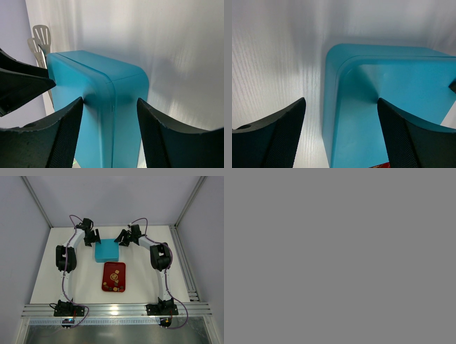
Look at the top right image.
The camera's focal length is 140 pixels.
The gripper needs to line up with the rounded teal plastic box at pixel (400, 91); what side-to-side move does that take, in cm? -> Right by 6.7cm
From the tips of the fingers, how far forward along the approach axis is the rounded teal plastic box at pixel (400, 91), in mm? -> 12mm
